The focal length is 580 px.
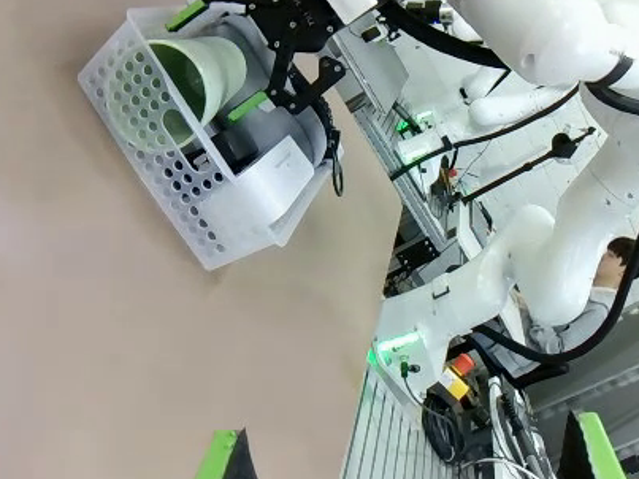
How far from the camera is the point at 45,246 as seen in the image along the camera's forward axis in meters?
0.329

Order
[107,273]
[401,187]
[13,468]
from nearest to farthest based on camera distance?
[13,468] → [107,273] → [401,187]

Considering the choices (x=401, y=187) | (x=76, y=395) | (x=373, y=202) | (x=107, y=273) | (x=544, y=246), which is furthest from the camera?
(x=401, y=187)

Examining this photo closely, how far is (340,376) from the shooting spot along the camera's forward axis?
1.905 ft

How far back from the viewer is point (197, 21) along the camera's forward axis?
533 mm

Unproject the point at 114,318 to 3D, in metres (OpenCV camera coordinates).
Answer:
(-0.133, 0.050, 0.355)

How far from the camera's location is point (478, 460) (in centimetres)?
106.0

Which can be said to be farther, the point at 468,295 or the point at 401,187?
the point at 401,187

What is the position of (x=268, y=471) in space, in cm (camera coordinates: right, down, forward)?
(-4.1, 17.5, 41.2)

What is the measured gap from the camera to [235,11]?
57.1 cm

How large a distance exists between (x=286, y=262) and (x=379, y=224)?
35.9cm

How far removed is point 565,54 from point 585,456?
37.0 centimetres

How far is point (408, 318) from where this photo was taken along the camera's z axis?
1013 mm

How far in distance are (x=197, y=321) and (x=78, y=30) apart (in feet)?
0.888

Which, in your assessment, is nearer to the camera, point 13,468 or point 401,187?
point 13,468

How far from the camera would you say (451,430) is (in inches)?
44.42

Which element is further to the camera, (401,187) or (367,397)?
(401,187)

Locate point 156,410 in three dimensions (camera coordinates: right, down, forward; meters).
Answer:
(-0.106, 0.108, 0.347)

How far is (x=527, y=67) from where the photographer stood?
0.416 m

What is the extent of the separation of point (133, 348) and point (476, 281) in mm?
721

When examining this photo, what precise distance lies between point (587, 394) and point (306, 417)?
3.598m

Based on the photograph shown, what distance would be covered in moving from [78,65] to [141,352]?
0.788 feet

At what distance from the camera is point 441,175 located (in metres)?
2.400
